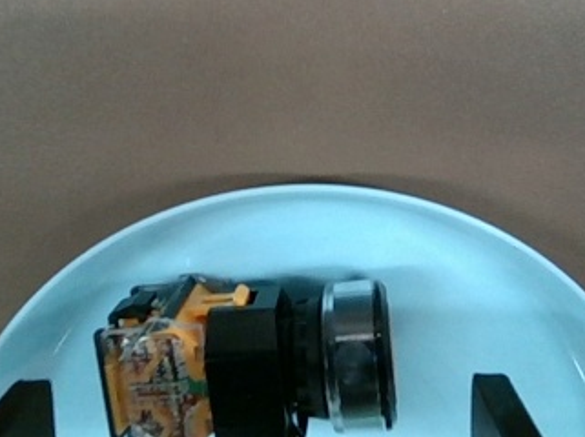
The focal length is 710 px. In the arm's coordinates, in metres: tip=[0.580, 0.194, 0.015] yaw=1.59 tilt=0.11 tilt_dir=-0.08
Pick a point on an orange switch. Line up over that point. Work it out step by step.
Orange switch: pixel (243, 370)
Going straight down, the gripper lands at: (267, 391)
Error right in the image ≈ -0.005 m
Error up in the image ≈ 0.010 m
Image right, in the arm's axes = (cos(yaw), sin(yaw)) = (cos(1.59), sin(1.59)) = (-0.019, 1.000)
Image up, in the arm's axes = (-sin(yaw), cos(yaw)) = (-1.000, -0.019)
Move = error right · image right + error up · image up = -0.005 · (-0.019, 1.000) + 0.010 · (-1.000, -0.019) = (-0.010, -0.005) m
Target = tip + move = (0.580, 0.194) + (-0.010, -0.005) = (0.570, 0.189) m
Length of the move = √((-0.010)² + (-0.005)²) = 0.011 m
Lined up before the move (within 0.02 m)? 0.011 < 0.02, so yes
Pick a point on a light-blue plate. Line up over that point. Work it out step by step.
Light-blue plate: pixel (507, 290)
Going straight down, the gripper lands at: (267, 391)
Error right in the image ≈ 0.060 m
Error up in the image ≈ 0.016 m
Image right, in the arm's axes = (cos(yaw), sin(yaw)) = (cos(1.59), sin(1.59)) = (-0.019, 1.000)
Image up, in the arm's axes = (-sin(yaw), cos(yaw)) = (-1.000, -0.019)
Move = error right · image right + error up · image up = 0.060 · (-0.019, 1.000) + 0.016 · (-1.000, -0.019) = (-0.017, 0.060) m
Target = tip + move = (0.580, 0.194) + (-0.017, 0.060) = (0.563, 0.254) m
Length of the move = √((-0.017)² + 0.060²) = 0.062 m
Lined up before the move (within 0.02 m)? 0.062 ≥ 0.02, so no
